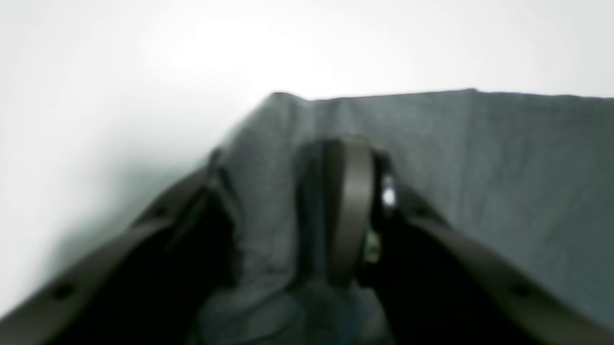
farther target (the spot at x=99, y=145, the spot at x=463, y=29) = spot at x=463, y=29
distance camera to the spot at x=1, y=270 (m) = 0.094
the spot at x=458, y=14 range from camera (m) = 0.147
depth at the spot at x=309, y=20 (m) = 0.128
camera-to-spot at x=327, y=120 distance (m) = 0.126
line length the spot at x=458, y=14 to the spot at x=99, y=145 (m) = 0.140
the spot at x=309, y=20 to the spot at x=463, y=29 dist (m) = 0.064
